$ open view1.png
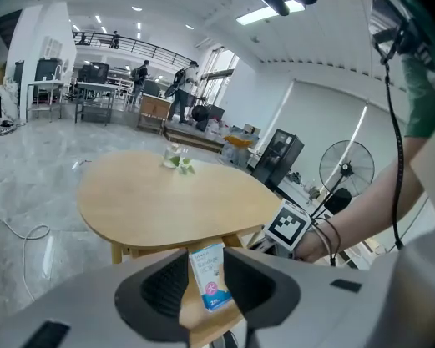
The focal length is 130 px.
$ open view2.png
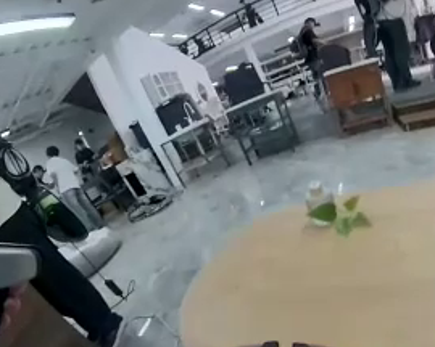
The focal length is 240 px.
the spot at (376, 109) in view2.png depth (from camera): 2.55 m
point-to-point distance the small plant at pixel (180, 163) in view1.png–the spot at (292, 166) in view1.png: 2.84 m
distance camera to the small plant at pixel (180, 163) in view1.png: 0.56 m
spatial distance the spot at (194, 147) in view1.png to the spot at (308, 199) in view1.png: 2.64 m
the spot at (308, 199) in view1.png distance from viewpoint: 2.08 m
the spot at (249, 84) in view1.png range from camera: 3.48 m
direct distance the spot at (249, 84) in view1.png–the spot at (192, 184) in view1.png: 4.27 m
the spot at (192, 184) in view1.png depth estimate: 0.50 m
